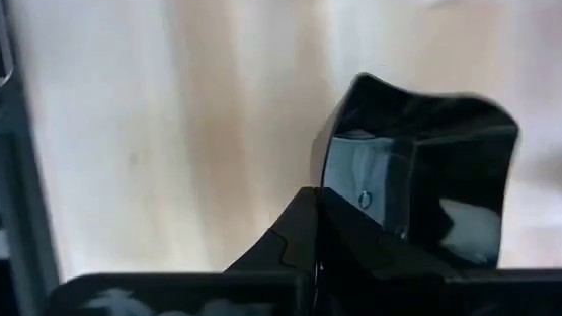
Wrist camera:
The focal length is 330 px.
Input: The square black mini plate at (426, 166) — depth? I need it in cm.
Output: 14
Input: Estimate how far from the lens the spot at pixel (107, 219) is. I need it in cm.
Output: 16
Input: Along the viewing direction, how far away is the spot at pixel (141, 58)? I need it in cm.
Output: 15
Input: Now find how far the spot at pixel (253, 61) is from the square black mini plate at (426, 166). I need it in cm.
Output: 9
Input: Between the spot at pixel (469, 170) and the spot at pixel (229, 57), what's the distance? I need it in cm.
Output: 12
